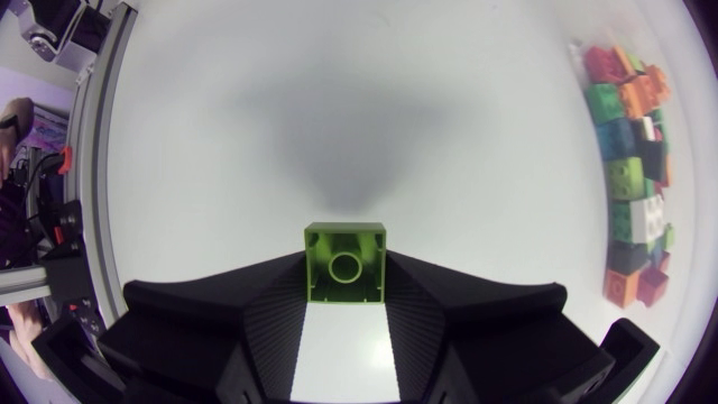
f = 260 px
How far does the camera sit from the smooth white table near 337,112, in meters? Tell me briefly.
Maybe 0.161 m.
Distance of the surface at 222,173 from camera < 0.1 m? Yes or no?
No.
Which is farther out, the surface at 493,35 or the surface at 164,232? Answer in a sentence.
I think the surface at 164,232.
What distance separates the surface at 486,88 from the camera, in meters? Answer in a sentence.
It's roughly 0.150 m from the lens.
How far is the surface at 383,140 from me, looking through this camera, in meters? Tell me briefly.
Around 0.156 m.
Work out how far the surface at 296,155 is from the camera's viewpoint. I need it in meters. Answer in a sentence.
I'd say 0.162 m.
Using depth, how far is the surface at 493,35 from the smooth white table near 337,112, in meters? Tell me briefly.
Looks like 0.141 m.
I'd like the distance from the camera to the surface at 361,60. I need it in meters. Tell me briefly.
Roughly 0.161 m.
